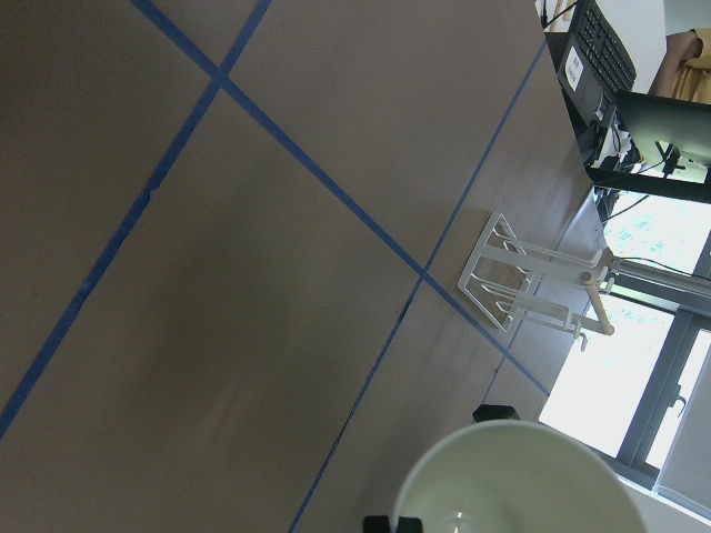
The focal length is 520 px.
closer: the spot at pixel <524, 273> or the spot at pixel <538, 384>: spot at pixel <524, 273>
the spot at pixel <389, 23> depth from viewpoint (meters): 0.517
depth of the spot at pixel <184, 471> (meters): 0.492
the spot at pixel <10, 338> distance to camera (meters): 0.344
